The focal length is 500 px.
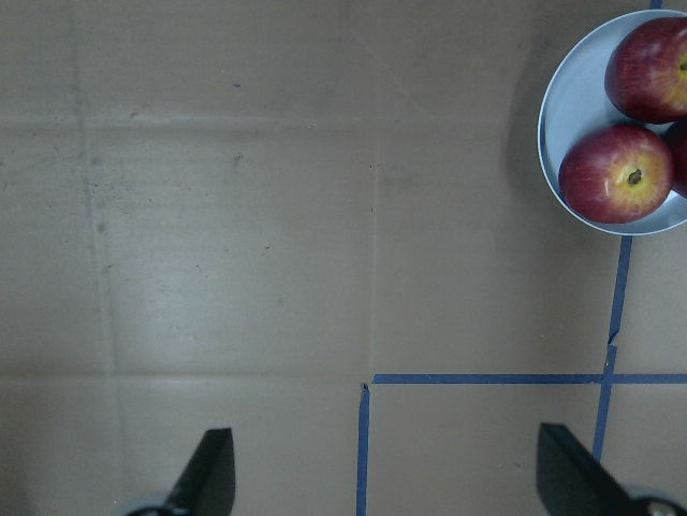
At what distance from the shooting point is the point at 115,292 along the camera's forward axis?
1.497ft

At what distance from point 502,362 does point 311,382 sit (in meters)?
0.186

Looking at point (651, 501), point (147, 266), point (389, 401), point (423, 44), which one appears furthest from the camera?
point (389, 401)

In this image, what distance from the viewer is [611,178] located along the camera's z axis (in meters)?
0.374

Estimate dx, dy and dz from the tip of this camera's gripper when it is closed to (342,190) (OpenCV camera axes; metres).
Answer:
(-0.014, -0.119, 0.281)

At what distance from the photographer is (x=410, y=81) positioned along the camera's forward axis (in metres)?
0.422

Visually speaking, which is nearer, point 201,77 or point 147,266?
point 201,77

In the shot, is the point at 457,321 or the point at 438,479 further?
the point at 438,479

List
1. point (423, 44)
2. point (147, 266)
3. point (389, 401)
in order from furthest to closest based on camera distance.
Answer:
1. point (389, 401)
2. point (147, 266)
3. point (423, 44)

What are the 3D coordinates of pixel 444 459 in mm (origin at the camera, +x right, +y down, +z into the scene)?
(101, 202, 504)

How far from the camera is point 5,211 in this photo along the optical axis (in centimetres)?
43.8

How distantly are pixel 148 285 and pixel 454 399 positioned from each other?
0.310 meters

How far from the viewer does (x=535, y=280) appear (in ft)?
1.522

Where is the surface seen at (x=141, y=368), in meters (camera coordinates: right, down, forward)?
(-0.193, 0.103, 0.473)

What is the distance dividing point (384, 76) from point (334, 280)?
7.19 inches

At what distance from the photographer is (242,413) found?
487 millimetres

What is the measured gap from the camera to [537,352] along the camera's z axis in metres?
0.480

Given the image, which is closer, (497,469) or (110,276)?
(110,276)

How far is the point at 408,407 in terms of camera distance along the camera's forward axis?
49.0 cm

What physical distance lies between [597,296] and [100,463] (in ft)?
1.674

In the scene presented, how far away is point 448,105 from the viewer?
0.427 meters

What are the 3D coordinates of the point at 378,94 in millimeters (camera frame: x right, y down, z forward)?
(28, -141, 424)

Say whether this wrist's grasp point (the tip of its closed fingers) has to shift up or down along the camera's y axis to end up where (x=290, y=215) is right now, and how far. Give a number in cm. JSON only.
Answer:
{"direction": "up", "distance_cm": 9.7}

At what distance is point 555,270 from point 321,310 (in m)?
0.220

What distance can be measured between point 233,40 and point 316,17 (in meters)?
0.071

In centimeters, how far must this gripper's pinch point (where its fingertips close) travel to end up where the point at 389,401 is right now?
33.9

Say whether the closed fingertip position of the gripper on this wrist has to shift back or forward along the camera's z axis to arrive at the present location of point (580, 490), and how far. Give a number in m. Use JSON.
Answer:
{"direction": "back", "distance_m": 0.043}
